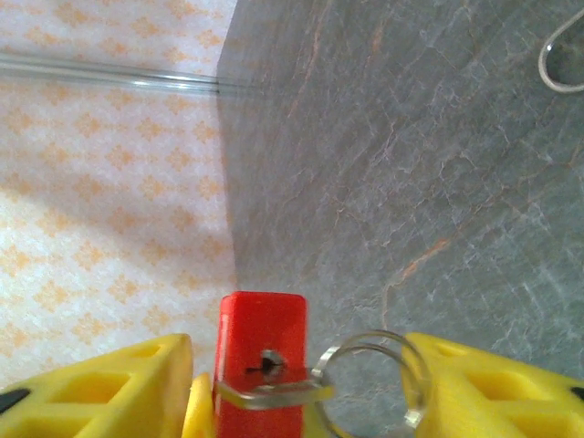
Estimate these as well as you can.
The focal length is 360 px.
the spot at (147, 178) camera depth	789 mm.
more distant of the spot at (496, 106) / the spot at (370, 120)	The spot at (370, 120).
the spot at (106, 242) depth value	728 mm.
